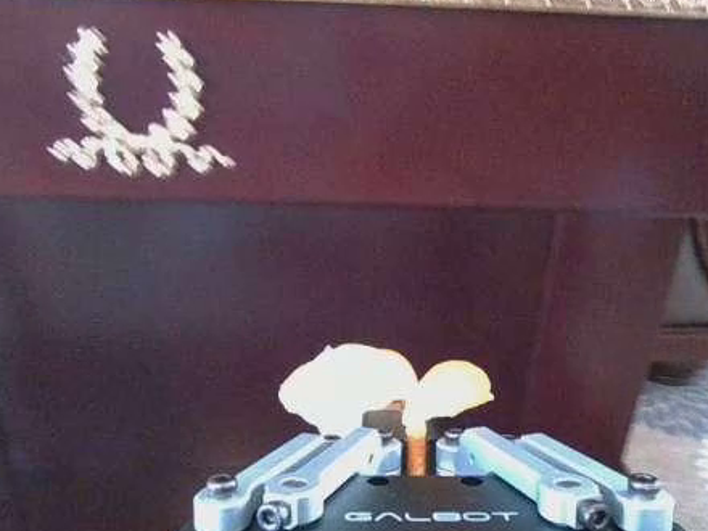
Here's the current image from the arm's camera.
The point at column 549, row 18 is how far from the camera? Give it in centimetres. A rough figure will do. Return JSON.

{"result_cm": 30}

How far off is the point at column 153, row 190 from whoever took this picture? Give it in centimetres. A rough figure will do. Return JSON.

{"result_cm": 34}

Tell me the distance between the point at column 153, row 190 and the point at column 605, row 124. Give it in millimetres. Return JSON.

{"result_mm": 239}

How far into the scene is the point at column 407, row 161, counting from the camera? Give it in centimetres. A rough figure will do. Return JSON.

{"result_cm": 33}

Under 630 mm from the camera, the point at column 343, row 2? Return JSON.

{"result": true}

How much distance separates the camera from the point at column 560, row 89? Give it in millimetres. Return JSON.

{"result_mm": 315}

